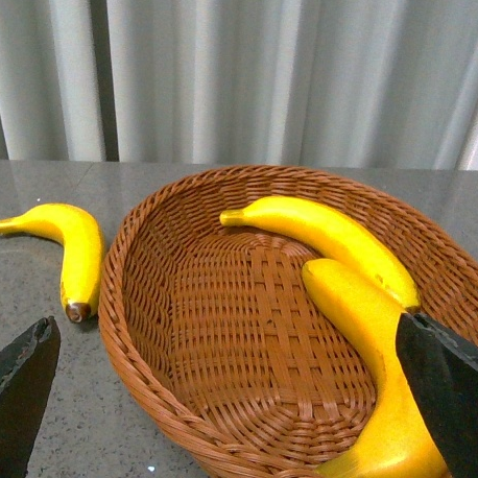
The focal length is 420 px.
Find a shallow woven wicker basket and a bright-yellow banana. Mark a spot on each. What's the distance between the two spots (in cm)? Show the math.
Shallow woven wicker basket: pixel (218, 342), depth: about 29.7 cm
Bright-yellow banana: pixel (313, 222), depth: about 38.3 cm
Difference in the image plane: about 13.0 cm
Depth difference = 38.3 - 29.7 = 8.6 cm
Distance = sqrt(difference in the image plane^2 + depth difference^2) = sqrt(13.0^2 + 8.6^2) = 15.6 cm
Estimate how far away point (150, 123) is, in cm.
64.4
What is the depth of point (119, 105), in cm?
60.9
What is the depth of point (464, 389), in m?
0.08
